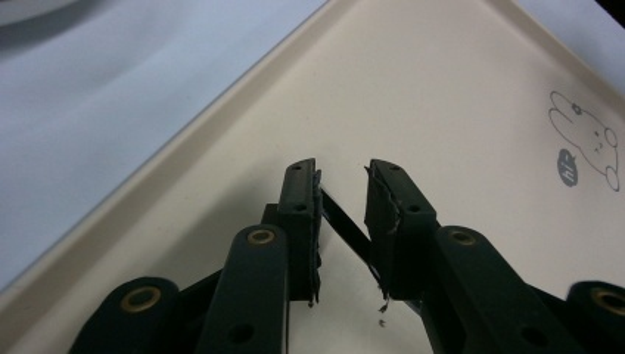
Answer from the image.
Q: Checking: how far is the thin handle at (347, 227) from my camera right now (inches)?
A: 4.3 inches
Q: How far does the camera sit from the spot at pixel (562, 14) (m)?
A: 0.324 meters
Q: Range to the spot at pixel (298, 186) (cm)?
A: 8.5 centimeters
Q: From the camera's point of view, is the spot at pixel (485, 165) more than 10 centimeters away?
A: Yes
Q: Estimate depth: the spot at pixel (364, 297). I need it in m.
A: 0.120 meters
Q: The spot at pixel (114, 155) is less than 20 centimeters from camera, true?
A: Yes
